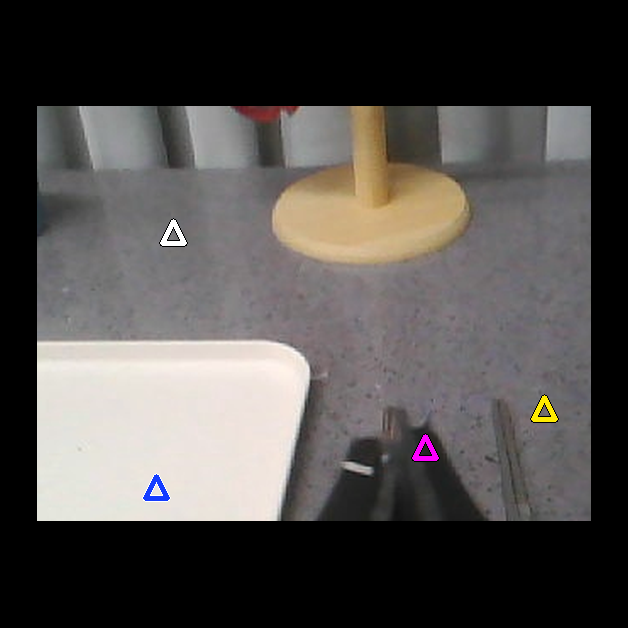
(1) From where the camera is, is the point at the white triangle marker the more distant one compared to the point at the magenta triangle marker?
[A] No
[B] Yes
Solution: B
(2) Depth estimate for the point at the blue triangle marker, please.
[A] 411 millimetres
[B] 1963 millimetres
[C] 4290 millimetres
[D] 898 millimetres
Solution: A
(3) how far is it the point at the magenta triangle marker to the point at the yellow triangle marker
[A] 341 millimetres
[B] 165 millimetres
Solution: A
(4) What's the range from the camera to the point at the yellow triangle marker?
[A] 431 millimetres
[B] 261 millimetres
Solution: A
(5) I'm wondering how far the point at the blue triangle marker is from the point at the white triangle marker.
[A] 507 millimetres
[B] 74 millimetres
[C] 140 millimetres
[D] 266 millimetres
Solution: D
